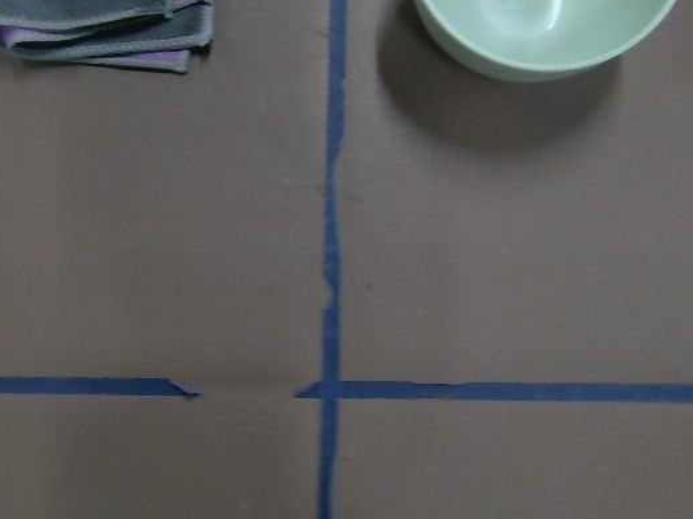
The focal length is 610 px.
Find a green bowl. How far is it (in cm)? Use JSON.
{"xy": [505, 33], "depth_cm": 34.9}
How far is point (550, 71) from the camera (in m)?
0.298
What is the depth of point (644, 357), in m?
0.334
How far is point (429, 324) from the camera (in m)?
0.341
